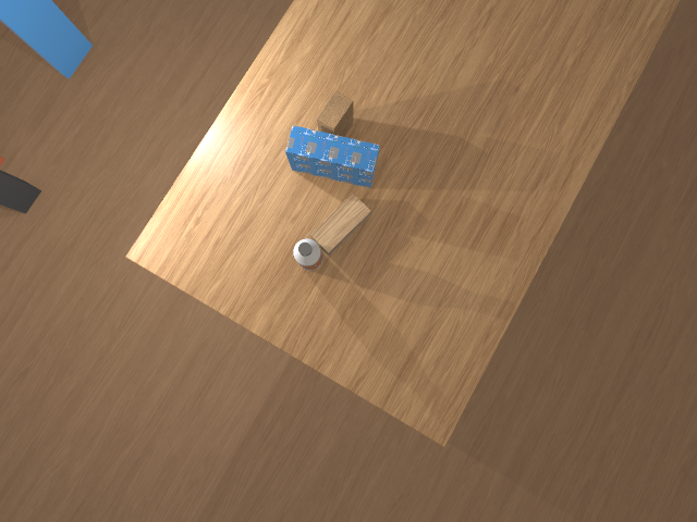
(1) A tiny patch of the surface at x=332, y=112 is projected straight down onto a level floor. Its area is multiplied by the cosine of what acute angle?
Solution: 0°
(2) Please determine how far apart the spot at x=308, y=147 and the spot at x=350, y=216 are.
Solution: 19.3 cm
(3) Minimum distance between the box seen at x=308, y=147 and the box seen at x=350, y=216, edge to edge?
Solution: 3.7 cm
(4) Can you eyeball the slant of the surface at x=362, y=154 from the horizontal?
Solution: 0°
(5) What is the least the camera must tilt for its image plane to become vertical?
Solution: 82°
